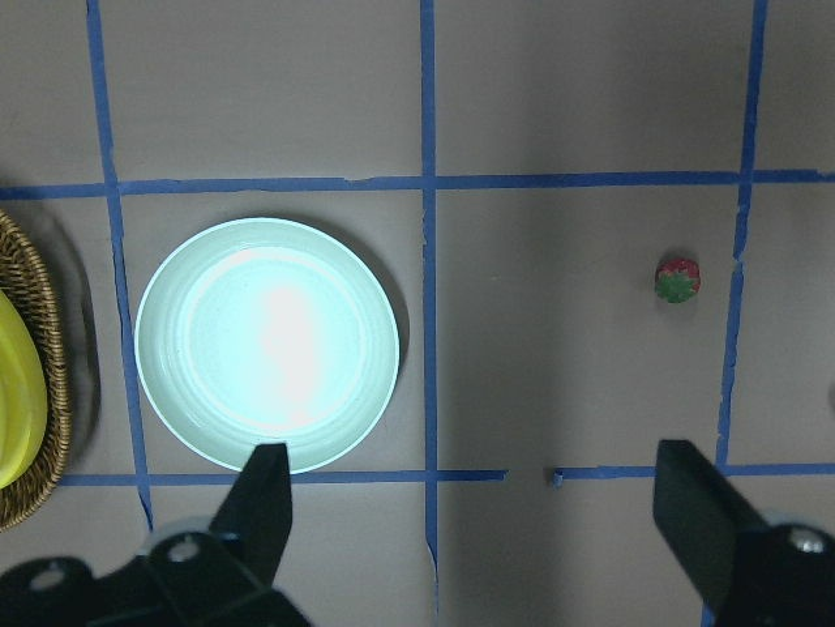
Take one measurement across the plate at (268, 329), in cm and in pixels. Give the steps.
Real size ≈ 19.7 cm
Opposite edges: (136, 336), (398, 352)
Apparent size = sqrt((398 - 136)^2 + (352 - 336)^2) = 262 px
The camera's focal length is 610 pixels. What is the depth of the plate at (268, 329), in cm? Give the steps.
Depth = focal length * real size / apparent size = 610 * 19.7 / 262 = 45.9 cm
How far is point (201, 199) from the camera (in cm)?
45.9
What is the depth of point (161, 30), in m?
0.436
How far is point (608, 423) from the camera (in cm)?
49.5
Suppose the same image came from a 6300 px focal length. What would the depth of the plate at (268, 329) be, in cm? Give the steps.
Depth = focal length * real size / apparent size = 6300 * 19.7 / 262 = 473.7 cm
